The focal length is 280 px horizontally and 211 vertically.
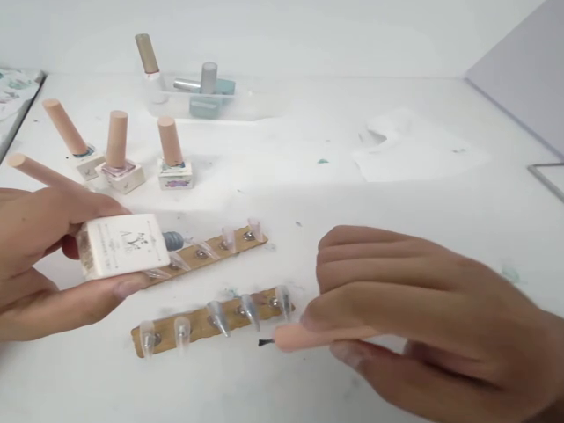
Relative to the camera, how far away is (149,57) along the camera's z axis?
0.892ft

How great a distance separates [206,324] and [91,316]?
10.9 centimetres

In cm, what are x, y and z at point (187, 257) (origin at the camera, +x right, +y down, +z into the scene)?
(-7.1, 4.7, 20.3)

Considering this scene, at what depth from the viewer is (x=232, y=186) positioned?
10.61 inches

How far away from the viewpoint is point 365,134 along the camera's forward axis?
1.193ft

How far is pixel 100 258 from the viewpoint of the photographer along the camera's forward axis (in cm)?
8.5

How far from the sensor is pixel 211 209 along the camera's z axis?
0.246 meters

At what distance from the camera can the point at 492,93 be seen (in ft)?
1.491

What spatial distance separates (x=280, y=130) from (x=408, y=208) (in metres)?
0.169

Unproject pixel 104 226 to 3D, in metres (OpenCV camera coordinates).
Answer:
(-0.066, 0.007, 0.091)

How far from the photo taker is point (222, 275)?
0.701ft

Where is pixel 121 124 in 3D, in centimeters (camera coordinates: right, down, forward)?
(-11.0, -8.2, 17.3)

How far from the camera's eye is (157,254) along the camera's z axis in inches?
3.98

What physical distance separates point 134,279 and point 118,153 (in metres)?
0.155

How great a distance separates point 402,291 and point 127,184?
0.712 feet

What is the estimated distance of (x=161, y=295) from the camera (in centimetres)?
18.8

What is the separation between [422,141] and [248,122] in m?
0.195

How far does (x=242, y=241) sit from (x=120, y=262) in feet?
0.459
